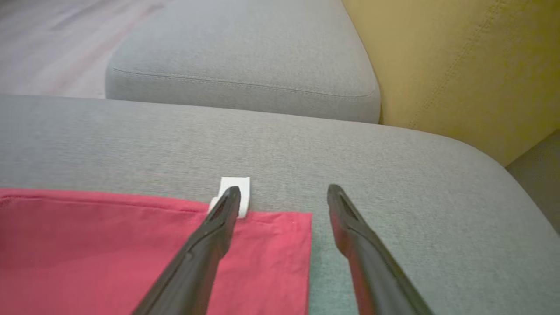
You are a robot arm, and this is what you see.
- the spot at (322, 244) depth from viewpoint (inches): 6.6
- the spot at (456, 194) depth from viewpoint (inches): 8.9
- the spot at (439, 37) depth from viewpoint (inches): 12.7
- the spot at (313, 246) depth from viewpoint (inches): 6.6
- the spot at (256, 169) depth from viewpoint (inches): 8.2
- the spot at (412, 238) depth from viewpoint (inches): 7.2
